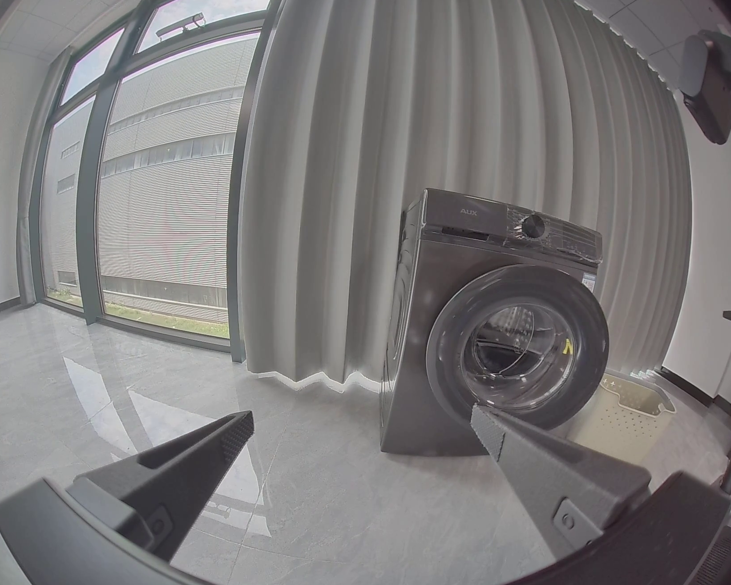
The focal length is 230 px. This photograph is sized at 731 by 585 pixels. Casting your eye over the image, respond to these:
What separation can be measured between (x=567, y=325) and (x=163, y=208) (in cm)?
202.0

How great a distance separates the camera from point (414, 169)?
868 mm

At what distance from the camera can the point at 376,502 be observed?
1.714 ft

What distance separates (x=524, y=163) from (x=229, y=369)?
1.777 metres

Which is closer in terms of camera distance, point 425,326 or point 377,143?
point 425,326

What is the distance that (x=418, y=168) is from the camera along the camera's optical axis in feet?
2.878

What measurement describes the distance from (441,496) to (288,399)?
2.324 feet

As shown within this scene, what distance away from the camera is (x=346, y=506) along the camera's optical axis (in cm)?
50.2

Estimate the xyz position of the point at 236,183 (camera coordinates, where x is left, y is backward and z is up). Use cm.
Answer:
(58.4, -90.9, 50.2)

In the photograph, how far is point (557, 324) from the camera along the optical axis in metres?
0.575

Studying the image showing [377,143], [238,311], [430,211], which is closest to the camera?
[430,211]

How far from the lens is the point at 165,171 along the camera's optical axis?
1.018 m

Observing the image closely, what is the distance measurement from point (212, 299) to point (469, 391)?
4.582 feet

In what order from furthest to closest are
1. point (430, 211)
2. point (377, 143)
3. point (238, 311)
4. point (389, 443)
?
point (238, 311), point (377, 143), point (389, 443), point (430, 211)

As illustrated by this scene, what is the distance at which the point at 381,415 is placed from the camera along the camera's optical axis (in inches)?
33.62

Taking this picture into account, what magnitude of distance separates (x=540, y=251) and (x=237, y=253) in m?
1.145

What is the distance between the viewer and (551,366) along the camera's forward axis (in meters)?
0.602

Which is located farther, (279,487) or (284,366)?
(284,366)

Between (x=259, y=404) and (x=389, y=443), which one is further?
(x=259, y=404)

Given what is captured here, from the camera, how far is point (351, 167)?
835 mm

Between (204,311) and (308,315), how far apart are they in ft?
2.692

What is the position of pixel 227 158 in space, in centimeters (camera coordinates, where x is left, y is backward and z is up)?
(72.6, -100.3, 71.9)

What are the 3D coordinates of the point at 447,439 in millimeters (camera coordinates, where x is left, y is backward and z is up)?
(-279, -670, -491)
